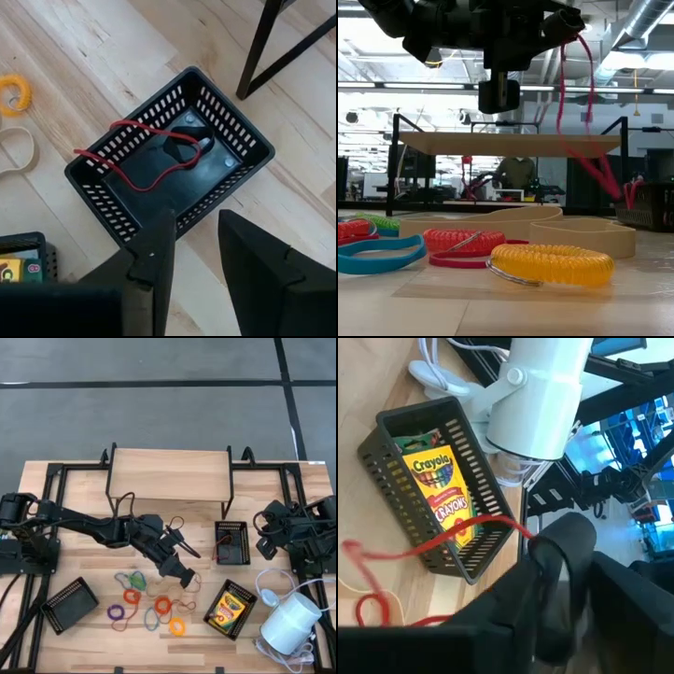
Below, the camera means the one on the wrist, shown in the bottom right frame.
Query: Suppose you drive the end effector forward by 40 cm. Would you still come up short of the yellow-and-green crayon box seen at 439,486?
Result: no
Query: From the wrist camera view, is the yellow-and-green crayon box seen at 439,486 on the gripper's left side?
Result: yes
